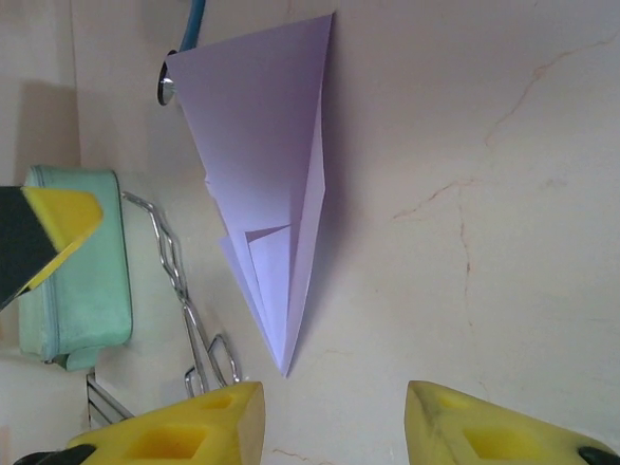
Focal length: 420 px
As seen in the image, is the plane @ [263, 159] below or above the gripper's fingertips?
Above
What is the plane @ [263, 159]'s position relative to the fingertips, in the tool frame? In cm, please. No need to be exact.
Left: 4 cm, up: 2 cm and forward: 15 cm
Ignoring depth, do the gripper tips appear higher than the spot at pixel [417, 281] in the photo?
No
